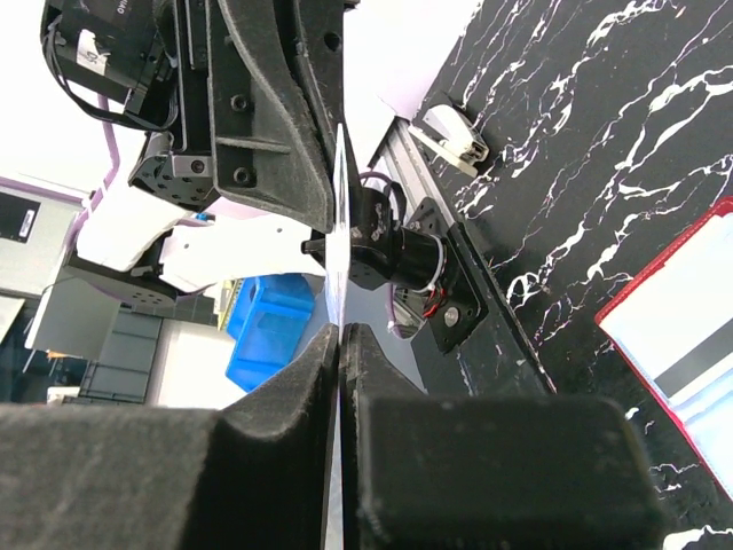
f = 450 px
nearer of the point at (21, 244) and the point at (625, 398) - the point at (625, 398)
the point at (678, 46) → the point at (623, 266) length - 6.1 inches
the point at (638, 273) depth estimate - 11.3 inches
camera range to the point at (678, 46) - 11.9 inches
Euclidean distance the point at (605, 259) to the point at (638, 273) - 1.1 inches
the point at (605, 259) depth value - 12.3 inches
foreground pick, the point at (623, 266) vs the point at (325, 160) - the point at (325, 160)
